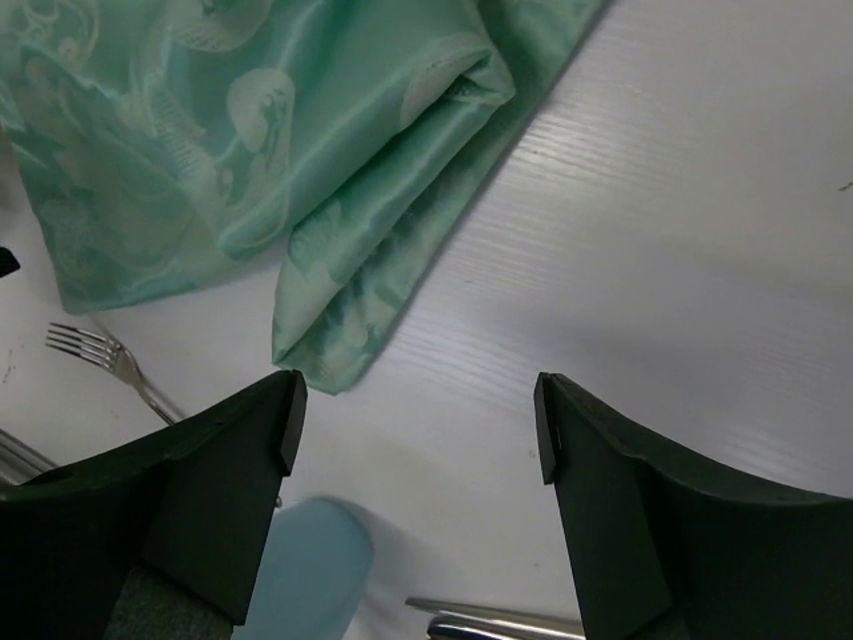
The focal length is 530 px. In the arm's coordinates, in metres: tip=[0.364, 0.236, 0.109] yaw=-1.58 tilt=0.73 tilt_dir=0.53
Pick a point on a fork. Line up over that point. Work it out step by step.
Fork: at (99, 350)
Going straight down, the gripper lands at: (508, 314)
Offset right in the image ≈ -0.291 m
Offset up in the image ≈ -0.060 m
Image right, in the arm's axes = (cos(yaw), sin(yaw)) = (cos(-1.58), sin(-1.58)) = (-0.009, -1.000)
Image up, in the arm's axes = (-sin(yaw), cos(yaw)) = (1.000, -0.009)
Move = offset right × image right + offset up × image up = -0.291 × (-0.009, -1.000) + (-0.060) × (1.000, -0.009) = (-0.057, 0.292) m
Target = tip + move = (0.364, 0.236) + (-0.057, 0.292) = (0.307, 0.528) m
Length of the move = √((-0.057)² + 0.292²) = 0.298 m
Lined up to begin with (within 0.02 m)? 0.298 ≥ 0.02, so no
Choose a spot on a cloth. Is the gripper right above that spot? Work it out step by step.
Cloth: at (191, 136)
Going straight down, the gripper lands at: (508, 314)
Offset right in the image ≈ -0.147 m
Offset up in the image ≈ 0.074 m
Image right, in the arm's axes = (cos(yaw), sin(yaw)) = (cos(-1.58), sin(-1.58)) = (-0.009, -1.000)
Image up, in the arm's axes = (-sin(yaw), cos(yaw)) = (1.000, -0.009)
Move = offset right × image right + offset up × image up = -0.147 × (-0.009, -1.000) + 0.074 × (1.000, -0.009) = (0.075, 0.146) m
Target = tip + move = (0.364, 0.236) + (0.075, 0.146) = (0.439, 0.382) m
Length of the move = √(0.075² + 0.146²) = 0.164 m
Lined up (within 0.02 m)? 0.164 ≥ 0.02, so no
